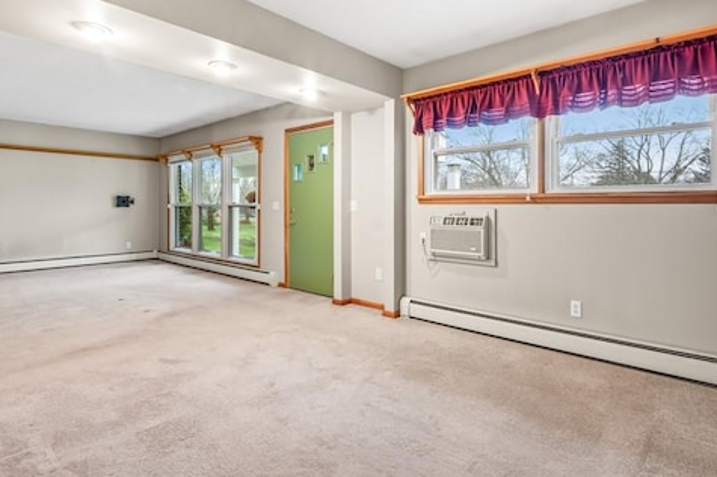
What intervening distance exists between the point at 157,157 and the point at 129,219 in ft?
4.41

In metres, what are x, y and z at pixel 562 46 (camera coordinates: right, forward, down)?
(1.55, 2.97, -1.46)

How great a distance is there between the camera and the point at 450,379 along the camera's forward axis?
264 centimetres

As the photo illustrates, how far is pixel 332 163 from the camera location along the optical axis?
5078mm

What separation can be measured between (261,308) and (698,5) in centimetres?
447

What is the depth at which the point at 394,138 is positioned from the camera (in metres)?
4.05

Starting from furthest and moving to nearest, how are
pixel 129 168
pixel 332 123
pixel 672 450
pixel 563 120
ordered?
1. pixel 129 168
2. pixel 332 123
3. pixel 563 120
4. pixel 672 450

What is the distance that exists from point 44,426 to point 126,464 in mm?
667

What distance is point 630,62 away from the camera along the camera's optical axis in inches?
102

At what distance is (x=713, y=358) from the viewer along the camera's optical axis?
2.41 m

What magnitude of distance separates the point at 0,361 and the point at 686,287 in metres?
4.68

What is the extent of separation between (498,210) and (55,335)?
392 centimetres

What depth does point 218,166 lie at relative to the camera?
24.5 feet

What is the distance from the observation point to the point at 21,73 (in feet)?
15.5

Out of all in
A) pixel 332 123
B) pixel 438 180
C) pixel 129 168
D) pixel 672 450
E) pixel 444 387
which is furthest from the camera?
pixel 129 168

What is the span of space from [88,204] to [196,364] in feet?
21.1

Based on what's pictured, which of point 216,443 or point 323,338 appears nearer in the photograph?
point 216,443

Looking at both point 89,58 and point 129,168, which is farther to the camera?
point 129,168

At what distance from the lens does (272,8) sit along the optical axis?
295cm

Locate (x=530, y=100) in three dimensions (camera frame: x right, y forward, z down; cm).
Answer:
(134, 307, -107)

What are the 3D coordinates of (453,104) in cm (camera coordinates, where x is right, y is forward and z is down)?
(86, 359, -120)

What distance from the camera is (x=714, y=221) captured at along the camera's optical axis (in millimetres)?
2379

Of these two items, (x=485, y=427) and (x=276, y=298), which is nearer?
(x=485, y=427)
